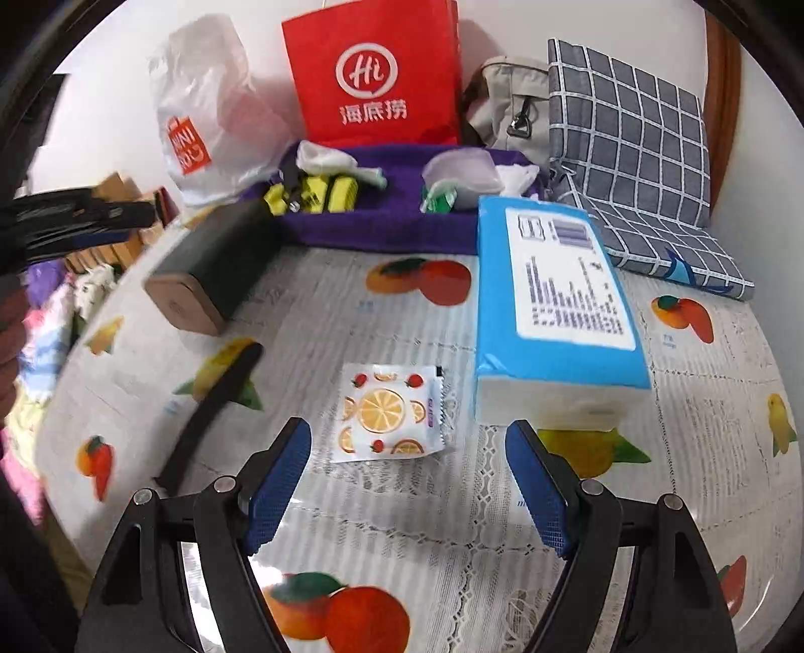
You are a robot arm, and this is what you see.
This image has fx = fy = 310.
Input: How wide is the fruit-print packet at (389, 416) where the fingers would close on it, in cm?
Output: Somewhere near 5.9 centimeters.
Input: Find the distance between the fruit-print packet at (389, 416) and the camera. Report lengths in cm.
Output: The camera is 17.3 centimeters from the fruit-print packet at (389, 416).
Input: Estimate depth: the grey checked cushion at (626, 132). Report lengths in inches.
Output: Roughly 9.4 inches.
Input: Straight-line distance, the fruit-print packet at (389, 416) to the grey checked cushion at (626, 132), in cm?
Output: 40.8 centimeters
